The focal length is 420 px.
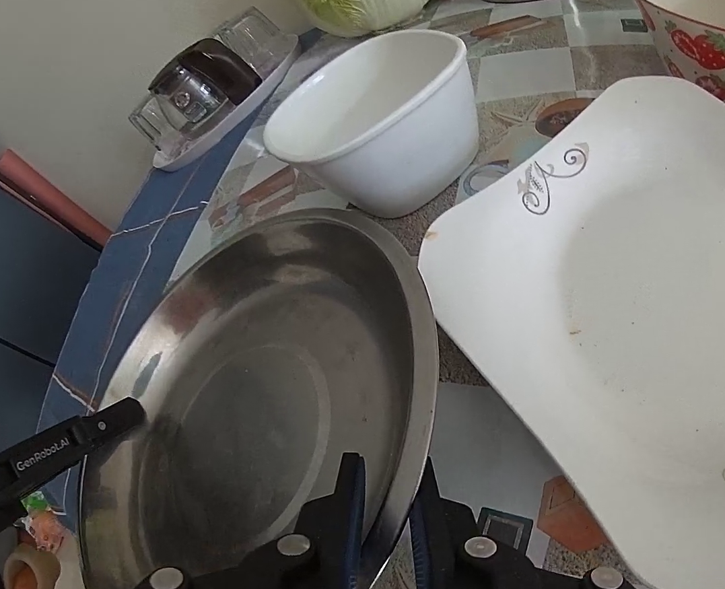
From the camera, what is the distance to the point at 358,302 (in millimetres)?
186

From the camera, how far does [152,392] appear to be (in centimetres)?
24.0

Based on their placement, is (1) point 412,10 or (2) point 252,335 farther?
(1) point 412,10

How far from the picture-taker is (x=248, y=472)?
17.3 centimetres

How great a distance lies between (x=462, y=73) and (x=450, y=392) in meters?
0.142

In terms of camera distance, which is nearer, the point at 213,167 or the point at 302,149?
the point at 302,149

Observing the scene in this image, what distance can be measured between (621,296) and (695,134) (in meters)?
0.090

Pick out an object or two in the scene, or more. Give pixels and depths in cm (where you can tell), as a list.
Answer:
- white bowl (380, 119)
- square white plate (663, 328): 11.7 cm
- large steel basin (266, 382): 19.7 cm

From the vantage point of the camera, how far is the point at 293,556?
0.069 metres

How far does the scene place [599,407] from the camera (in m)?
0.115

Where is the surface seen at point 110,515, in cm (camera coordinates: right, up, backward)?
(-15.2, -12.3, -18.5)

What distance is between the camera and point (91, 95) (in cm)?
74.2

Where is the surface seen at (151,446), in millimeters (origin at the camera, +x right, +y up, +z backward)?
(-133, -90, -221)

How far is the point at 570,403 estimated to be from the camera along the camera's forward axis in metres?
0.117

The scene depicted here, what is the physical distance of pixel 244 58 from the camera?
0.500 metres

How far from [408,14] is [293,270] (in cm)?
33.1

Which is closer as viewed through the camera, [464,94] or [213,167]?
[464,94]

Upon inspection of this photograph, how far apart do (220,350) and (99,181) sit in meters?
1.194
